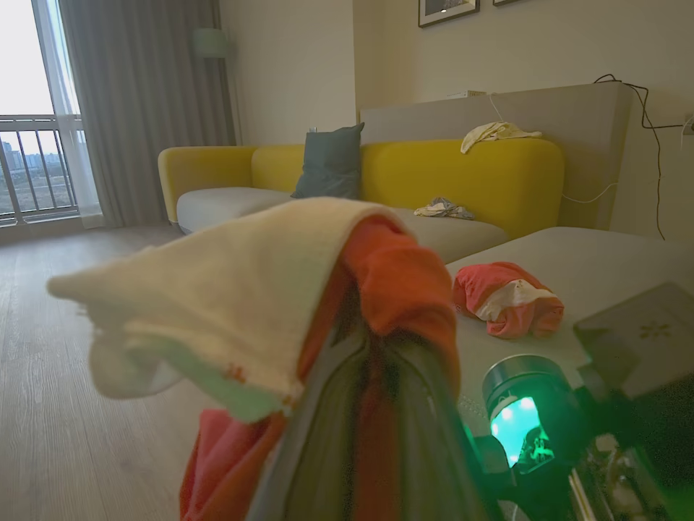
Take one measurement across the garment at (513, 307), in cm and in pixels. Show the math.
Actual span ≈ 15.9 cm
Opposite edges: (462, 268), (549, 334)
Span in pixels = √((549 − 462)² + (334 − 268)²) = 109 px
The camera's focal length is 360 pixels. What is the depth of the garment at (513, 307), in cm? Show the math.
Distance = focal length × actual span ÷ span in pixels = 360 × 15.9 ÷ 109 = 52.5 cm
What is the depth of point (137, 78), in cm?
294.7
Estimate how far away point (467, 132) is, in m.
1.757
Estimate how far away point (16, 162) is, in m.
2.595
